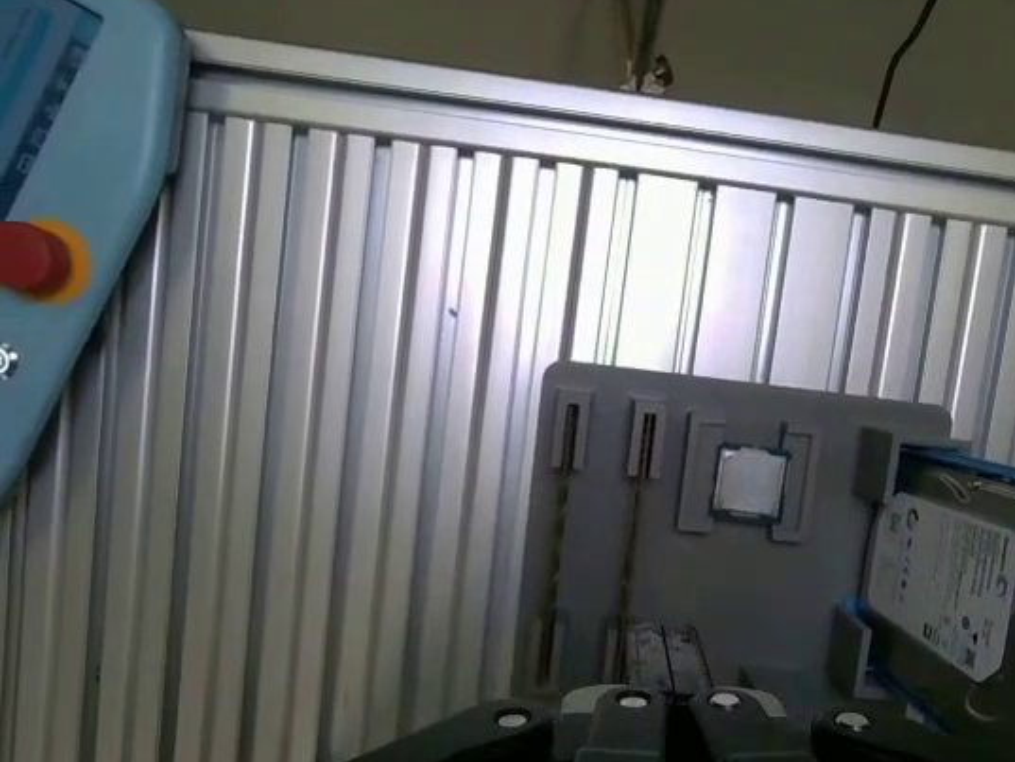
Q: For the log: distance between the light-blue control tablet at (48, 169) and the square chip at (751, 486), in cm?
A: 34.6 cm or so.
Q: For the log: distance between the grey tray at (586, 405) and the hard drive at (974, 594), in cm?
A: 17.7 cm or so.
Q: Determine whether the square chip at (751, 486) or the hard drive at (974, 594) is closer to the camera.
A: The nearer one is the hard drive.
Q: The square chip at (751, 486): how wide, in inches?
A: My estimate is 1.3 in.
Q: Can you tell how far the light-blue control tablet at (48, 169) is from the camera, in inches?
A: Estimated at 12.7 in.
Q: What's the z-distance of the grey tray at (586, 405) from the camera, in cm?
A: About 34.3 cm.
